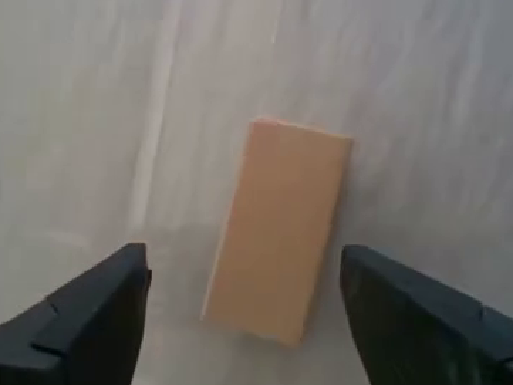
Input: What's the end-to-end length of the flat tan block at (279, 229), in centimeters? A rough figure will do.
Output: Roughly 6 centimeters.
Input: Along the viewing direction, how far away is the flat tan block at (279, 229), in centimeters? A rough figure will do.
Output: 13 centimeters.
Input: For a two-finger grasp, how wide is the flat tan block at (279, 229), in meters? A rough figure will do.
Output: That'd be about 0.03 meters.
